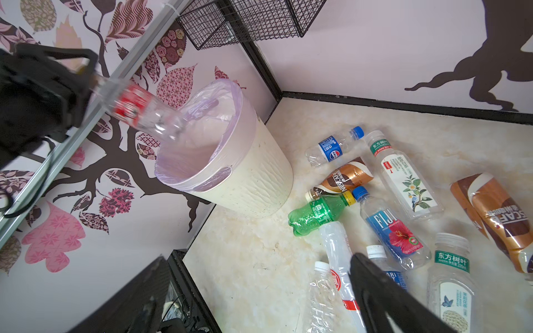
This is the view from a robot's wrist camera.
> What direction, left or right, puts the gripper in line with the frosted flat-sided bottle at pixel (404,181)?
right
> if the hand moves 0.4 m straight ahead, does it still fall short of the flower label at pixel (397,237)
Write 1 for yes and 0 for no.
0
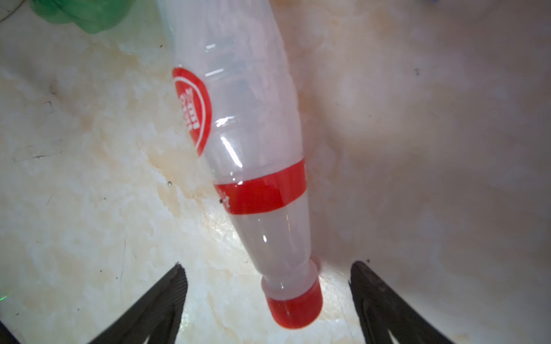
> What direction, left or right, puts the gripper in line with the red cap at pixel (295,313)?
right
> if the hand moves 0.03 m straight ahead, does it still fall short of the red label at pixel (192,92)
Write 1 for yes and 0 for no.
0
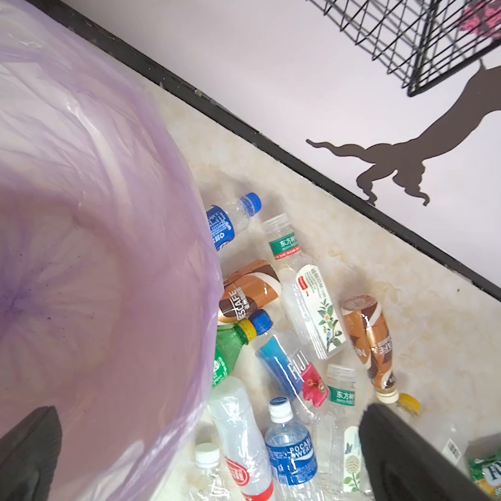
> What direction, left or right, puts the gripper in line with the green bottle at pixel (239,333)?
right
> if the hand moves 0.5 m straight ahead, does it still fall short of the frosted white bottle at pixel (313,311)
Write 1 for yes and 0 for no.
0
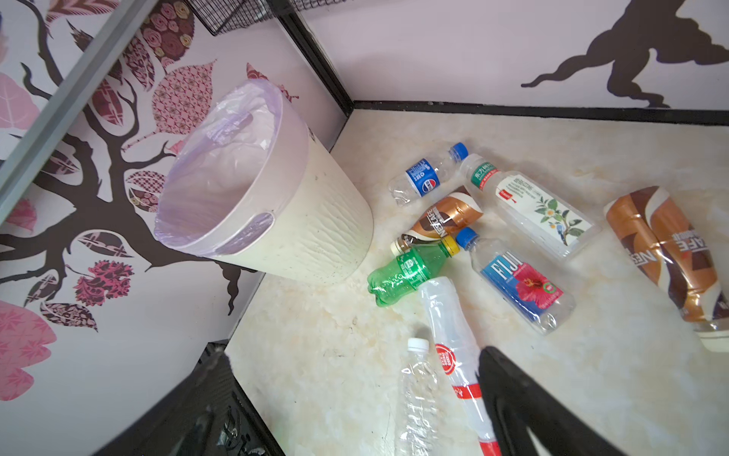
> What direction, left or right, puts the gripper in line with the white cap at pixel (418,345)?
right
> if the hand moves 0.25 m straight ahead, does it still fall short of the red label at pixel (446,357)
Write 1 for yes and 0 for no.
0
